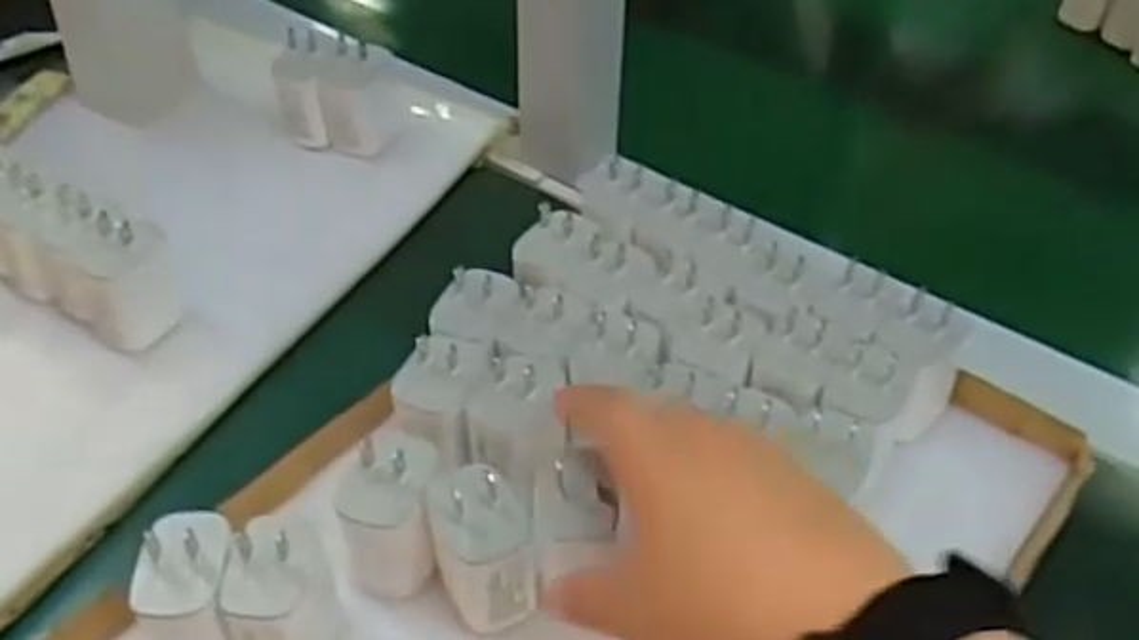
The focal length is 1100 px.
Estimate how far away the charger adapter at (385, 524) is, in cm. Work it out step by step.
Endpoints: (389, 430), (381, 597)
Real size ≈ 6.2 cm
Size in pixels = sqrt((389 - 381)^2 + (597 - 430)^2) = 167 px
Depth = focal length * real size / size in pixels = 1100 * 6.2 / 167 = 40.8 cm
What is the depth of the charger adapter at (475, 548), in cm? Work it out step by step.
Endpoints: (469, 464), (498, 632)
Real size ≈ 6.1 cm
Size in pixels = sqrt((498 - 469)^2 + (632 - 464)^2) = 170 px
Depth = focal length * real size / size in pixels = 1100 * 6.1 / 170 = 39.5 cm
